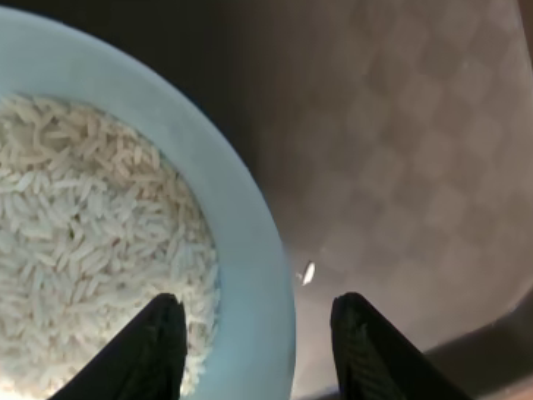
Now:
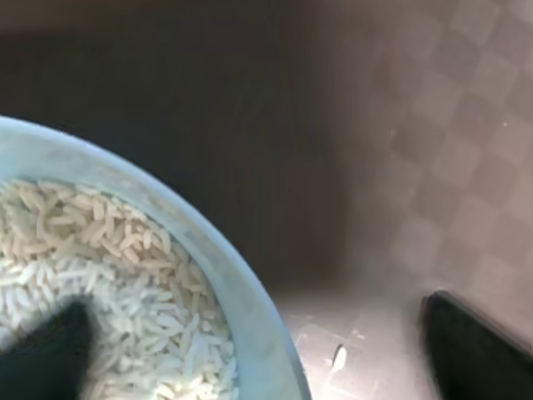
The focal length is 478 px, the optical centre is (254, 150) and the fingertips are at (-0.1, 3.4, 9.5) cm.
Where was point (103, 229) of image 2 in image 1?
[96, 144]
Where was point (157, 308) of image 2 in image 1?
[146, 218]
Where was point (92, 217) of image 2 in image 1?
[86, 133]
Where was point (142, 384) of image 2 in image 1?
[132, 284]
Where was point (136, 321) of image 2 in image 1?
[127, 228]
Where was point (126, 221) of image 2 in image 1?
[118, 138]
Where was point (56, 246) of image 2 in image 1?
[51, 158]
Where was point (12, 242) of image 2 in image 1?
[9, 153]
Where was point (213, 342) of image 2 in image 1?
[197, 249]
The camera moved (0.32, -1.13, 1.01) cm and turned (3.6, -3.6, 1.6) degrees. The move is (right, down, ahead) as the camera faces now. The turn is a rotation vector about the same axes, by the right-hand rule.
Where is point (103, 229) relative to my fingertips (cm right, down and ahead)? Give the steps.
Same point in image 1: (96, 144)
Lens distortion: small
Without the rotation = (96, 144) rotated by (-3.6, 3.6, -1.6) degrees = (129, 178)
Disparity in y = 178 − 229 = -51 px
Pixels from centre = 178 − 150 = 28 px
Depth = (focal length × move down − pixels from centre × move ahead) / disparity = (478 × (-1.13) − 28 × 1.01) / (-51) = (-540.14 − 28.28) / (-51) = -568.42 / (-51) = 11.1 cm
Right of the camera = (x − centre x) × depth / focal length = (103 − 254) × 11.1 / 478 = -3.5 cm
Down from the camera = (y − centre y) × depth / focal length = (229 − 150) × 11.1 / 478 = 1.8 cm
From the fingertips = (right, down, depth) − fingertips = (-3.5, 1.8, 11.1) − (-0.1, 3.4, 9.5) = (-3.4, -1.6, 1.6) cm
Would the fingertips close on that exact spot? no
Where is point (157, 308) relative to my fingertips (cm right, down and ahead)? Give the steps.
Same point in image 1: (146, 218)
Lens distortion: small
Without the rotation = (146, 218) rotated by (-3.6, 3.6, -1.6) degrees = (179, 251)
Disparity in y = 251 − 308 = -57 px
Pixels from centre = 251 − 150 = 101 px
Depth = (focal length × move down − pixels from centre × move ahead) / disparity = (478 × (-1.13) − 101 × 1.01) / (-57) = (-540.14 − 102.01) / (-57) = -642.15 / (-57) = 11.3 cm
Right of the camera = (x − centre x) × depth / focal length = (157 − 254) × 11.3 / 478 = -2.3 cm
Down from the camera = (y − centre y) × depth / focal length = (308 − 150) × 11.3 / 478 = 3.7 cm
From the fingertips = (right, down, depth) − fingertips = (-2.3, 3.7, 11.3) − (-0.1, 3.4, 9.5) = (-2.2, 0.3, 1.8) cm
Would the fingertips close on that exact spot? maybe
